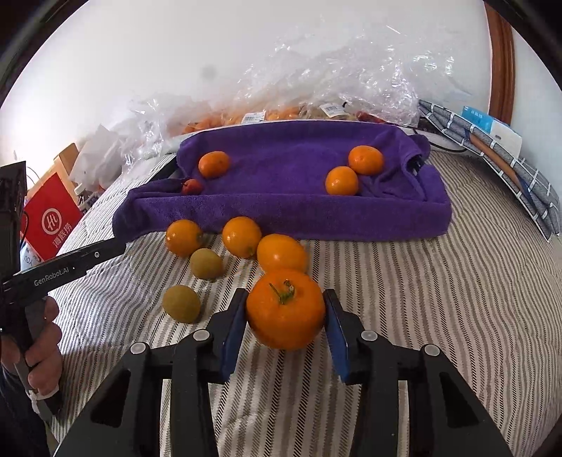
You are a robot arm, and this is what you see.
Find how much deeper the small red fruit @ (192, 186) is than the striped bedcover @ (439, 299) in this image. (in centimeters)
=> 10.4
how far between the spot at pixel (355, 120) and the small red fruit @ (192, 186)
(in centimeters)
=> 29.8
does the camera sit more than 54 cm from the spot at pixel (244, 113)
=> no
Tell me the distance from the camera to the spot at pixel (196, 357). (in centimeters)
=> 6.4
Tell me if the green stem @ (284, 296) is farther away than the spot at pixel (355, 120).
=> no
